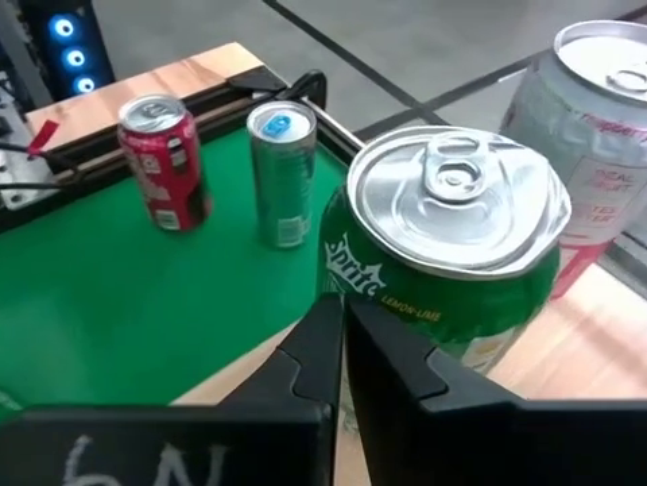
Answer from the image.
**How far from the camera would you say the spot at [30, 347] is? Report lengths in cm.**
35.1 cm.

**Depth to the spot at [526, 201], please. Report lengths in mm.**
114 mm.

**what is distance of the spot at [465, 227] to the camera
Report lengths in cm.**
10.9 cm.

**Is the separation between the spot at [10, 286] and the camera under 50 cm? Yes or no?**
Yes.

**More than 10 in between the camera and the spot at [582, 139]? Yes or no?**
No.

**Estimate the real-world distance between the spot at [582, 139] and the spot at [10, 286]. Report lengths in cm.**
44.6 cm.

